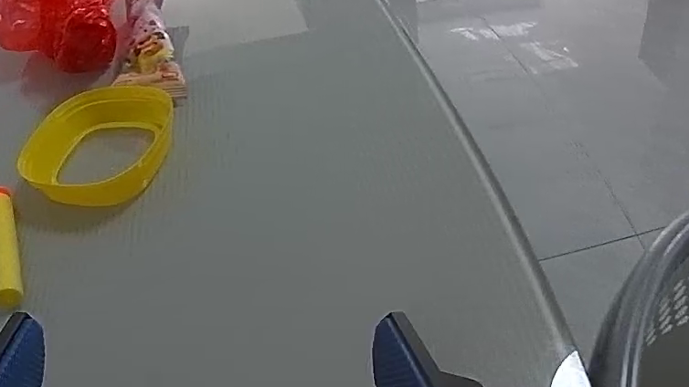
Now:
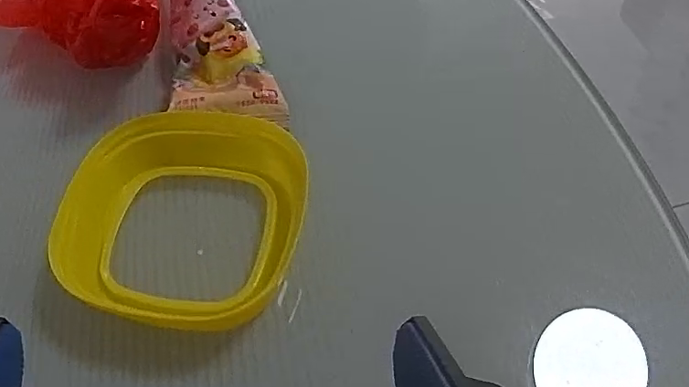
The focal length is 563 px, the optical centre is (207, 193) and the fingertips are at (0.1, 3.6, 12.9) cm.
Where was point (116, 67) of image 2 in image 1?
[86, 71]
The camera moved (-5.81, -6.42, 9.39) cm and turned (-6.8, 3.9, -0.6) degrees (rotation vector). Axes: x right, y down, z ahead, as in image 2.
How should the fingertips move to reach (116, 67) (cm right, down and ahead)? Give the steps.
Same point in image 1: (86, 71)
Lens distortion: small
Corrected for the turn = (86, 71) rotated by (6.8, -3.9, 0.6) degrees = (42, -6)
Shift in x = 42 - 116 = -74 px
Pixels from centre = 42 - 207 = -165 px
Depth = (focal length · move right - pixels from centre · move ahead) / shift = (563 · (-5.81) - (-165) · 9.39) / (-74) = (-3271.03 - (-1549.35)) / (-74) = -1721.68 / (-74) = 23.3 cm
Right of the camera ≈ -3.9 cm
Down from the camera ≈ -5.3 cm
From the fingertips = (right, down, depth) - fingertips = (-3.9, -5.3, 23.3) - (0.1, 3.6, 12.9) = (-4.0, -8.9, 10.4) cm
Is that point where the fingertips would close? no
